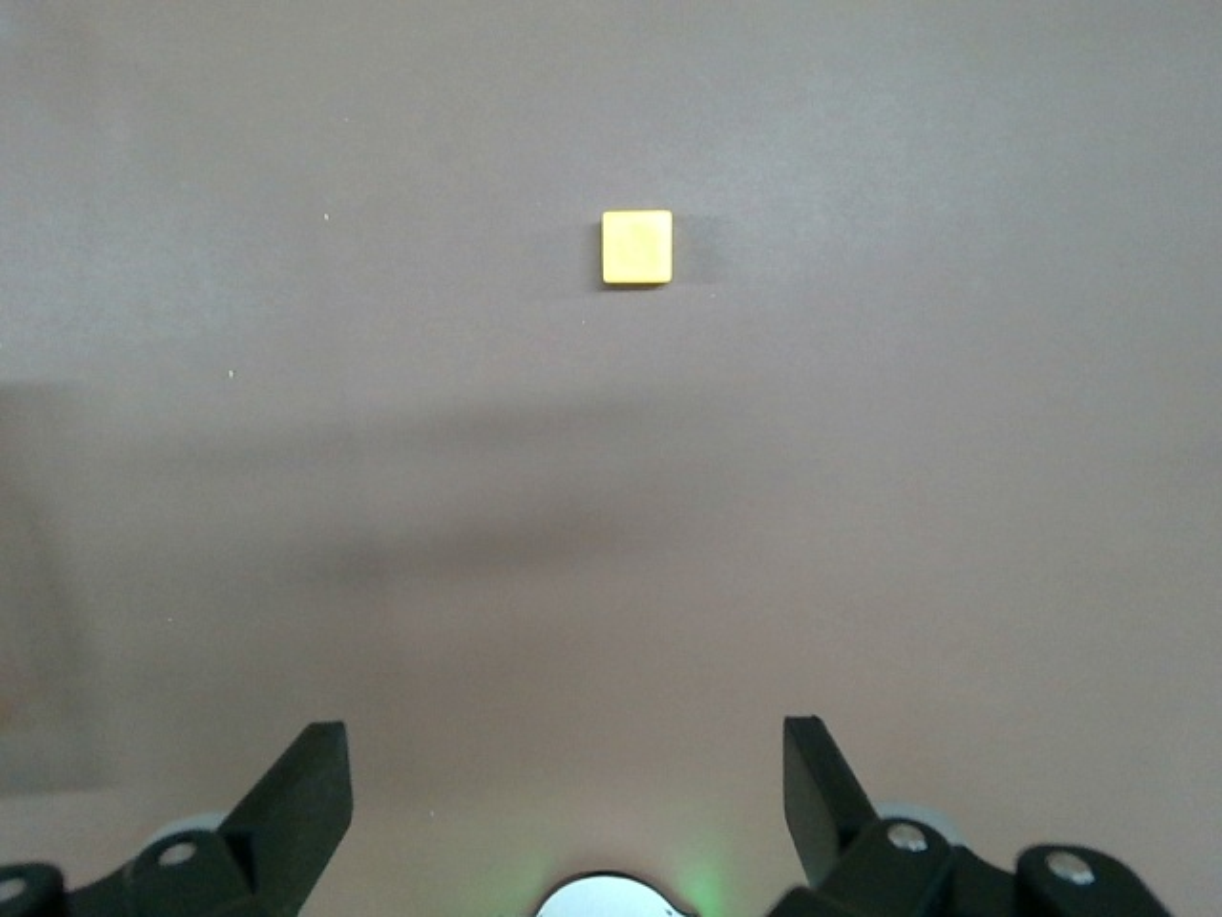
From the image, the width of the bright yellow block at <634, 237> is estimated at 50 millimetres.
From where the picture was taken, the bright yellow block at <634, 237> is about 536 millimetres away.
